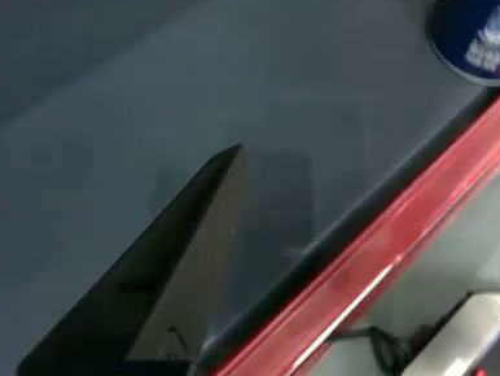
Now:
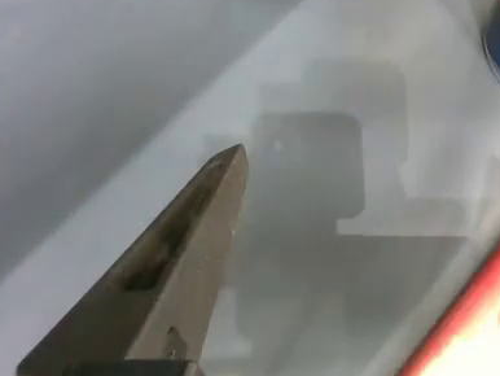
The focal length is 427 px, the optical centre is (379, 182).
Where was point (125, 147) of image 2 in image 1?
[119, 47]
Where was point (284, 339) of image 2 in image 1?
[248, 212]
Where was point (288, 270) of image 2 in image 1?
[257, 159]
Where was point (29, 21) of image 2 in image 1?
out of view
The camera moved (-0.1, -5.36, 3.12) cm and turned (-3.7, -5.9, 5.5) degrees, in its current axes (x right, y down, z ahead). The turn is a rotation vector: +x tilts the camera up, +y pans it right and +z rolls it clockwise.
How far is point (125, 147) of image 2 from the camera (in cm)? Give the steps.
Same point in image 1: (119, 47)
Lens distortion: small
Corrected for the turn = (119, 47) rotated by (3.7, 5.9, -5.5) degrees = (159, 47)
Disparity in y = 47 - 147 = -100 px
Pixels from centre = 47 - 182 = -135 px
Depth = (focal length * move down - pixels from centre * move ahead) / disparity = (427 * (-5.36) - (-135) * 3.12) / (-100) = (-2288.72 - (-421.2)) / (-100) = -1867.52 / (-100) = 18.7 cm
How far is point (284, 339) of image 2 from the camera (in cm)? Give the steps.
Same point in image 1: (248, 212)
Lens distortion: small
Corrected for the turn = (248, 212) rotated by (3.7, 5.9, -5.5) degrees = (297, 194)
Disparity in y = 194 - 339 = -145 px
Pixels from centre = 194 - 182 = 12 px
Depth = (focal length * move down - pixels from centre * move ahead) / disparity = (427 * (-5.36) - 12 * 3.12) / (-145) = (-2288.72 - 37.44) / (-145) = -2326.16 / (-145) = 16.0 cm
